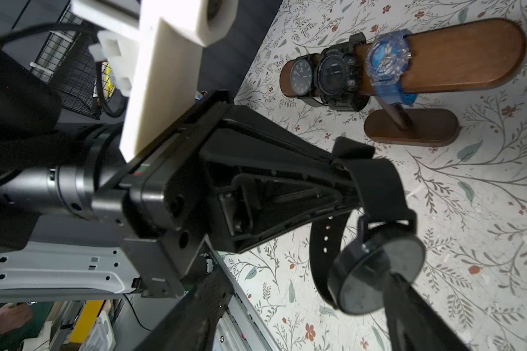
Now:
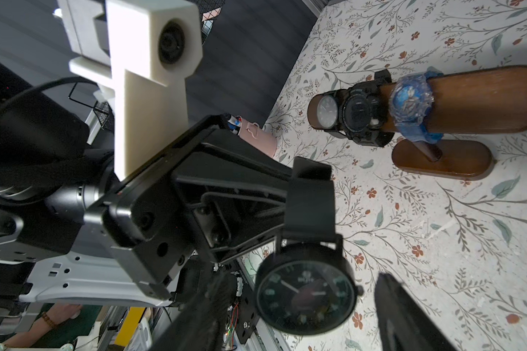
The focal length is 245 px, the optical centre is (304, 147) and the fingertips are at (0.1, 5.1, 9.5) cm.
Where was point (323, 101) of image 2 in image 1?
[296, 66]
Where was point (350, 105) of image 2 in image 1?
[325, 67]
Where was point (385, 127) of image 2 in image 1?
[361, 89]
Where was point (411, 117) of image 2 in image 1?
[388, 75]
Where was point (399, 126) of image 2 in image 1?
[376, 86]
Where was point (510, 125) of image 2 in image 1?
[483, 78]
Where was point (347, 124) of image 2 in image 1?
[322, 87]
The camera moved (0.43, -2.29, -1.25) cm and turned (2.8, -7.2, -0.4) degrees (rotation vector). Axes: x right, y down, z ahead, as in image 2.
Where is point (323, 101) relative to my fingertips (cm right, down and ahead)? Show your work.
Match in image 1: (296, 66)
Lens distortion: small, but non-square pixels can throw off triangulation
Estimated depth ≈ 31.4 cm
Right of the camera ≈ 2.5 cm
Down from the camera ≈ -5.6 cm
From the fingertips = (right, down, depth) - fingertips = (2.5, -5.6, 31.4) - (0.1, 5.1, 9.5) = (2.4, -10.7, 21.9) cm
Between the fingers? no
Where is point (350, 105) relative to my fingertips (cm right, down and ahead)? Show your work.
Match in image 1: (325, 67)
Lens distortion: small, but non-square pixels can throw off triangulation
Estimated depth ≈ 27.0 cm
Right of the camera ≈ 5.1 cm
Down from the camera ≈ -4.4 cm
From the fingertips = (right, down, depth) - fingertips = (5.1, -4.4, 27.0) - (0.1, 5.1, 9.5) = (5.0, -9.5, 17.5) cm
Between the fingers? no
